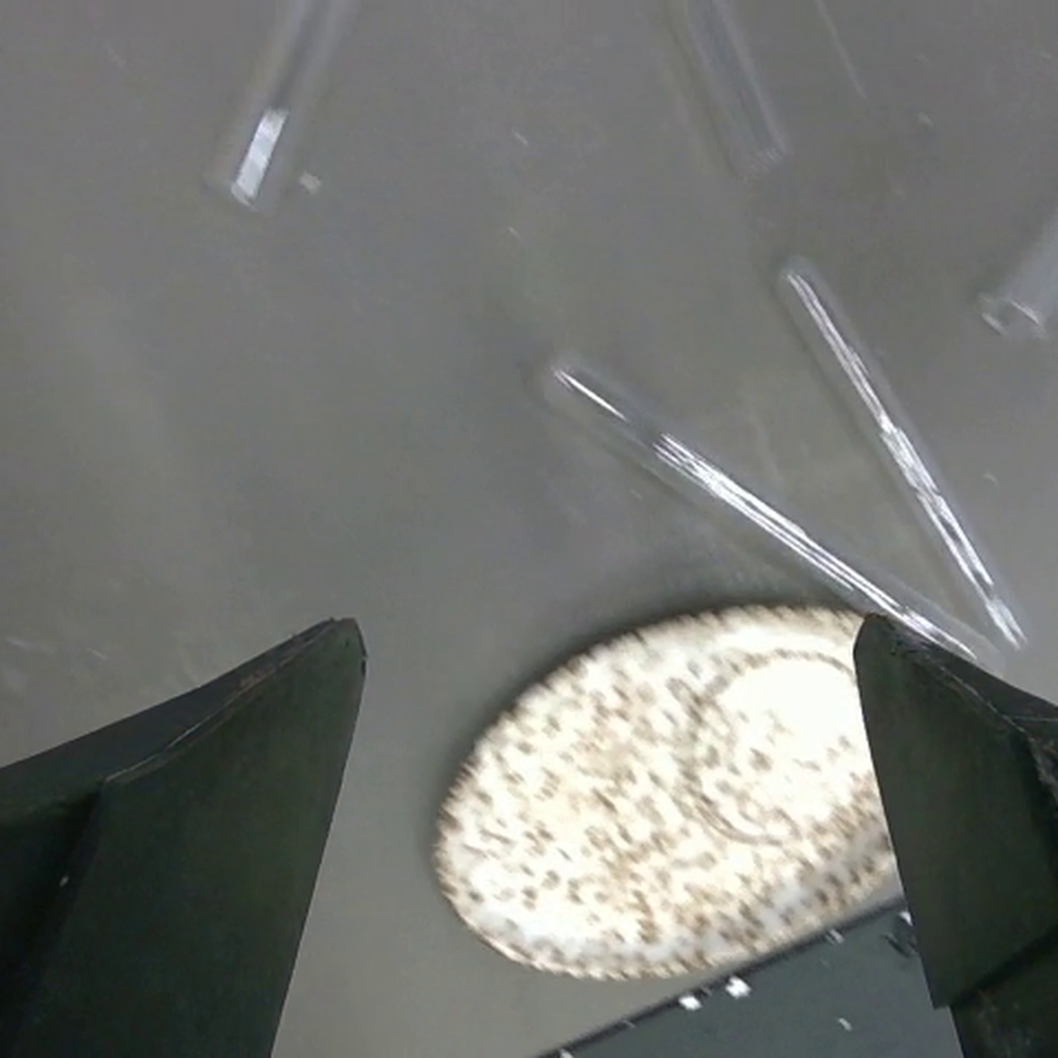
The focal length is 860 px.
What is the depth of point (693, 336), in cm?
27.1
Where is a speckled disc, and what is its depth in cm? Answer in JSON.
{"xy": [664, 814], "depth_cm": 27.8}
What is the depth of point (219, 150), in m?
0.243
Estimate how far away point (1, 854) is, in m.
0.063
